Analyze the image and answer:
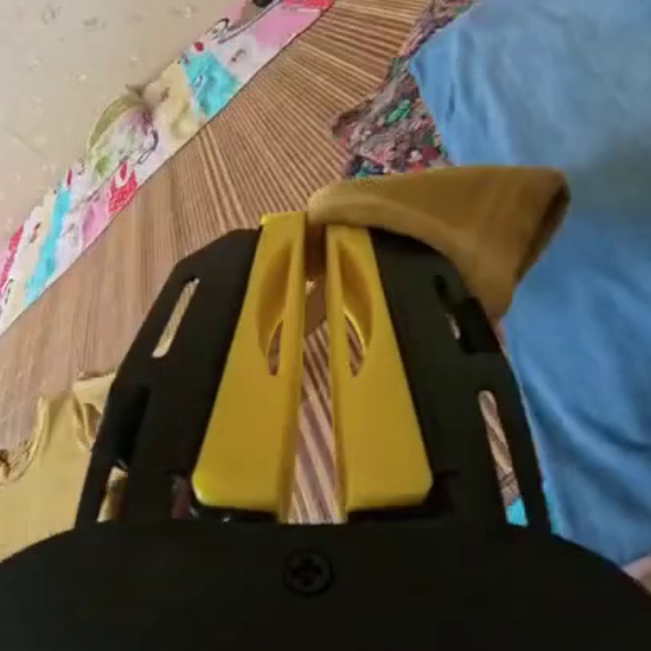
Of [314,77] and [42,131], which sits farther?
[42,131]

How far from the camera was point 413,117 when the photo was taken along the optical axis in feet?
1.230

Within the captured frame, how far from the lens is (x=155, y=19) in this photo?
4.189 ft

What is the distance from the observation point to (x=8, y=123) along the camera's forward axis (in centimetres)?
133.5

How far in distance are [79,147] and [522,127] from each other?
174.9 cm

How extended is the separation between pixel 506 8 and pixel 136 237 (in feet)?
2.350

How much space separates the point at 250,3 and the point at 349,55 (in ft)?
3.033

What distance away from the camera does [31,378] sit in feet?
2.548

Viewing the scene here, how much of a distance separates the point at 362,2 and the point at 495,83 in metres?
0.595

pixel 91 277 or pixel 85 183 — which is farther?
pixel 85 183

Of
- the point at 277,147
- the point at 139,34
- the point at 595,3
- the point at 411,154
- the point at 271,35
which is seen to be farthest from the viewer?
the point at 139,34

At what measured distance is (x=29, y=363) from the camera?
818 millimetres

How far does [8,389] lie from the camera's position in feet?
2.716

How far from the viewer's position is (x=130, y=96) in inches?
51.11

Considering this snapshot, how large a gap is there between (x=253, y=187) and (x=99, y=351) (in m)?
0.343

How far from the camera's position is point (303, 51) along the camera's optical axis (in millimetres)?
719

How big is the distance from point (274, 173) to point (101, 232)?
0.570 metres

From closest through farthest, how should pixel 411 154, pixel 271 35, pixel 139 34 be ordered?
pixel 411 154 < pixel 271 35 < pixel 139 34

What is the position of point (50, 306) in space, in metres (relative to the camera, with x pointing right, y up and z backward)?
(-0.614, 0.020, -0.905)

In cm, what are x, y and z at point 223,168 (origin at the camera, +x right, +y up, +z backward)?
(-16.8, 25.0, -68.8)

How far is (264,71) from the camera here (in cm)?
79.5

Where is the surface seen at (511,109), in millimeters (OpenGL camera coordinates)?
(115, 126, -240)
